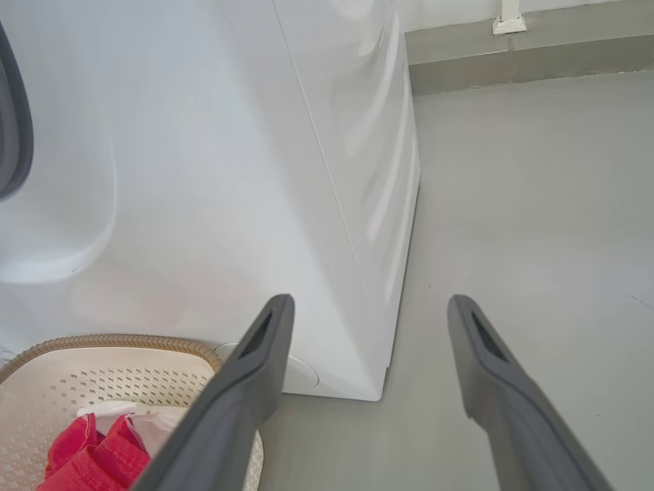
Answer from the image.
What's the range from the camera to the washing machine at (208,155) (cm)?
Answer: 19.8 centimeters.
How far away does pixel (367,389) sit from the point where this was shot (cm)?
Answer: 35.8 centimeters.
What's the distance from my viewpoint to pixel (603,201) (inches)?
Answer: 19.8 inches.
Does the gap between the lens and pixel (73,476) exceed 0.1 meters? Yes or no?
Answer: Yes.
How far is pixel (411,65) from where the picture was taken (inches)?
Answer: 32.0 inches.
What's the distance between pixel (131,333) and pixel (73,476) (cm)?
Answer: 12.2 centimeters.
